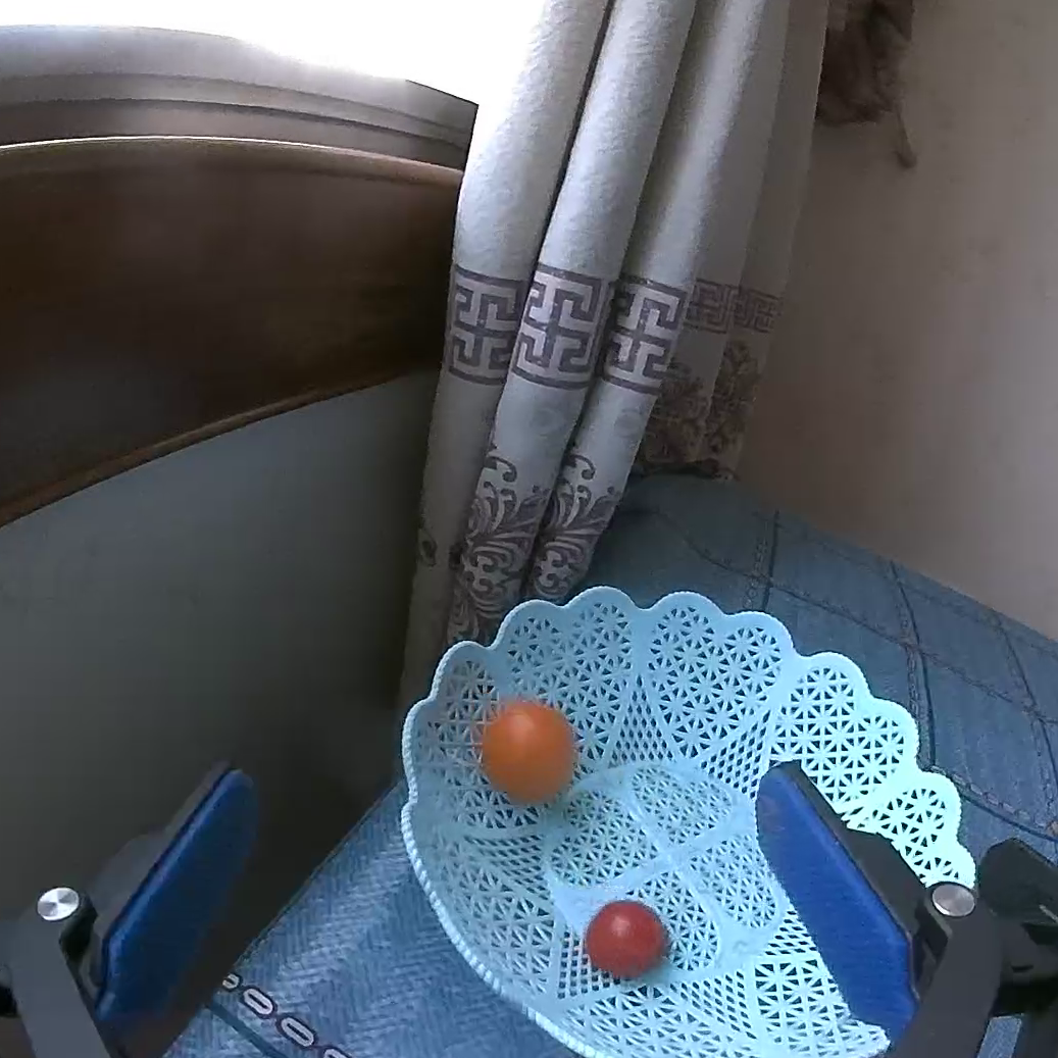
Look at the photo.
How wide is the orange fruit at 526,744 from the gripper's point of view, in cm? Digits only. 3.4
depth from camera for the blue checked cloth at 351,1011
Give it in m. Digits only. 0.161
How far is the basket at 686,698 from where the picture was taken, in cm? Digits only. 28.2
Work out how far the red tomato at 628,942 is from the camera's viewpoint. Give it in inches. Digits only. 7.1
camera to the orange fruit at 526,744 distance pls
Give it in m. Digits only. 0.217
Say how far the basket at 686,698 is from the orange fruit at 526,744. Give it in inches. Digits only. 4.0
